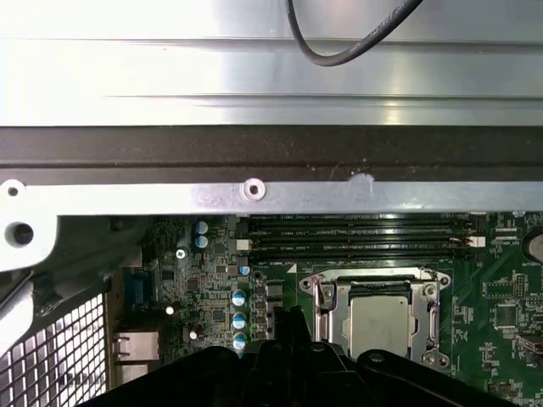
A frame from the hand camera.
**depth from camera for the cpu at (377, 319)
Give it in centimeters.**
Depth: 22.2 centimeters.

